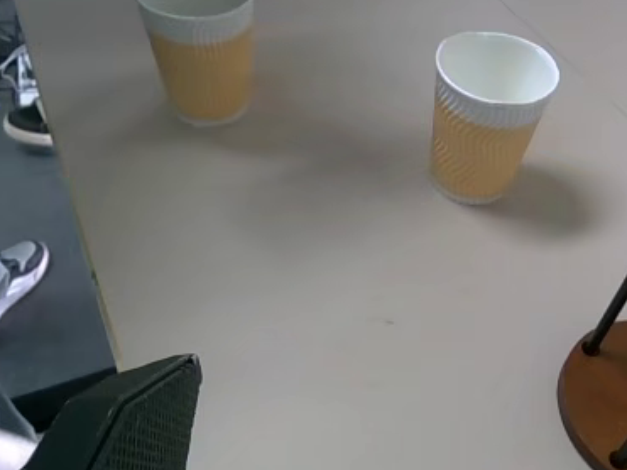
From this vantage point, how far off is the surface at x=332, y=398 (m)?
0.322 metres or so.
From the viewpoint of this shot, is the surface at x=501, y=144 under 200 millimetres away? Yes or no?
No
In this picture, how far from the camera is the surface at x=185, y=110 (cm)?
Looks like 45.2 centimetres.
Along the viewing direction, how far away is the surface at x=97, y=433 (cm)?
Roughly 7.3 centimetres from the viewpoint.
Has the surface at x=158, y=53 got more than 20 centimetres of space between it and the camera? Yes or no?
Yes
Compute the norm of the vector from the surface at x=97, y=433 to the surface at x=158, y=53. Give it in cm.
roughly 38.9 centimetres
